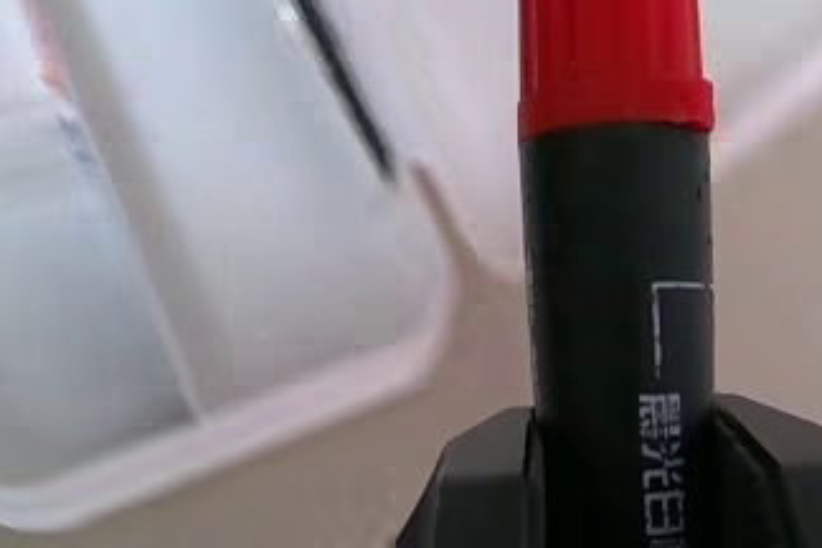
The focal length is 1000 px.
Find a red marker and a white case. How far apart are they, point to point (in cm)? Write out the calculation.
Red marker: pixel (617, 110), depth: about 8.9 cm
White case: pixel (138, 262), depth: about 17.6 cm
Difference across the image: about 7.8 cm
Depth difference = 17.6 - 8.9 = 8.7 cm
Distance = sqrt(difference across the image^2 + depth difference^2) = sqrt(7.8^2 + 8.7^2) = 11.7 cm
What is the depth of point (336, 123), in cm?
18.9
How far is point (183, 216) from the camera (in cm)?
18.0
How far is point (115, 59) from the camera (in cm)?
18.7
